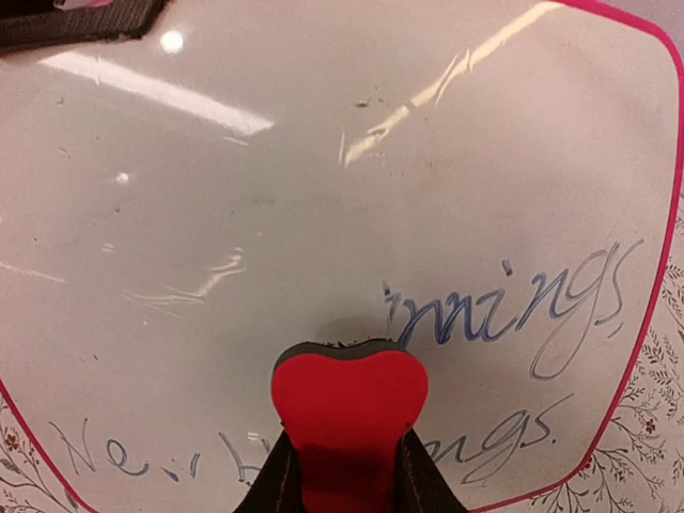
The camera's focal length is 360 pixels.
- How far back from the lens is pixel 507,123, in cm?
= 11
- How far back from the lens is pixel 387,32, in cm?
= 9
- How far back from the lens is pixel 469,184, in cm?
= 11
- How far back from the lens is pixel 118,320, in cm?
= 12
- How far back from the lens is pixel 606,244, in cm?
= 12
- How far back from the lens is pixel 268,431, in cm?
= 14
